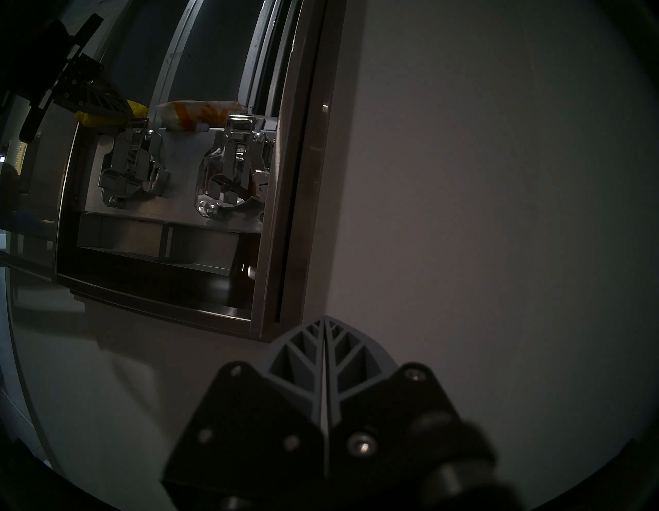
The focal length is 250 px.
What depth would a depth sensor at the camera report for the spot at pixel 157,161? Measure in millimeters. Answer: 239 mm
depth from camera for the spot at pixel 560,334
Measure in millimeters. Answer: 251 mm
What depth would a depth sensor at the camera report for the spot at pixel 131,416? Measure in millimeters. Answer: 296 mm
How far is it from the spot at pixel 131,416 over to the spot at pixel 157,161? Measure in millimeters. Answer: 351 mm
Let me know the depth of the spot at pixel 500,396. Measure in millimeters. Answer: 257 mm
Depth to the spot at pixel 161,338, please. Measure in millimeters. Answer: 288 mm
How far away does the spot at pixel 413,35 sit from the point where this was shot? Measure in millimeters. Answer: 256 mm
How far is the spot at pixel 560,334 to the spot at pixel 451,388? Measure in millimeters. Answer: 151 mm
